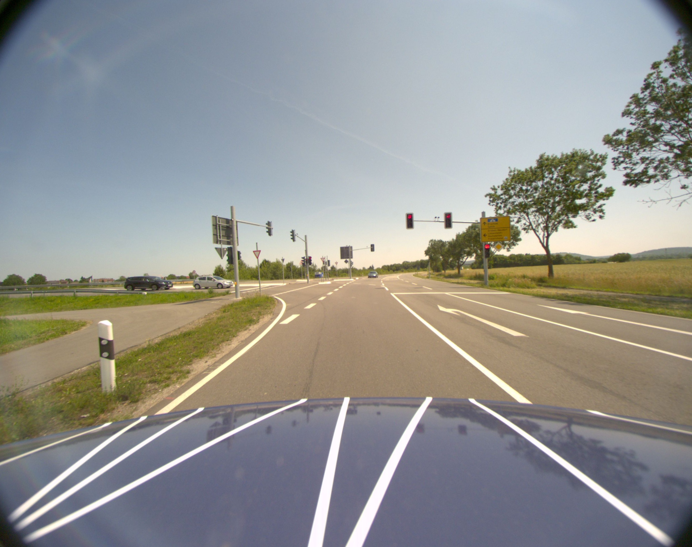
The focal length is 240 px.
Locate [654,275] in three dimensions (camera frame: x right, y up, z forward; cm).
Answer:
(2597, 8, 2056)

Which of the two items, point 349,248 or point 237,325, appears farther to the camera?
point 349,248

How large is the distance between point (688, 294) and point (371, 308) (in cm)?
1778

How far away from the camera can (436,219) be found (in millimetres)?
20162

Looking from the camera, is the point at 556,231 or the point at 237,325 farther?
the point at 556,231

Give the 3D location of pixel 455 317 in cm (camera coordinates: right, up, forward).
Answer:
(358, -137, 802)

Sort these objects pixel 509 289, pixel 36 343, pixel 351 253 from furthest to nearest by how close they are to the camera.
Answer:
pixel 351 253 > pixel 509 289 > pixel 36 343

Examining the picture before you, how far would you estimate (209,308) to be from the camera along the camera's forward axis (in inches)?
521

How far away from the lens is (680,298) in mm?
12705

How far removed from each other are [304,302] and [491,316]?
888 cm

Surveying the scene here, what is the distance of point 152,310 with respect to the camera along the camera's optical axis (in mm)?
13844

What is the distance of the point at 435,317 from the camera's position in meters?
8.13

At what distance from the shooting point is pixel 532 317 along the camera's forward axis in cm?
804

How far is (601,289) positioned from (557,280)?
6.01 metres

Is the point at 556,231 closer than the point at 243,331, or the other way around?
the point at 243,331

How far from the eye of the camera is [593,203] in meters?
20.3

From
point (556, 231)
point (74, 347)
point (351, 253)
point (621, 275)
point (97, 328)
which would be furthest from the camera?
point (351, 253)

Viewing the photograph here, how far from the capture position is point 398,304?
1162 cm

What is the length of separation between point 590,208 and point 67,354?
31686mm

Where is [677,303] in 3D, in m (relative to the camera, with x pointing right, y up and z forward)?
(15.64, -1.28, 11.53)

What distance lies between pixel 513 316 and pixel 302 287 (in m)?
19.6

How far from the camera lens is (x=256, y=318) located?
29.8 ft

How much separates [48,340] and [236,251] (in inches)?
365
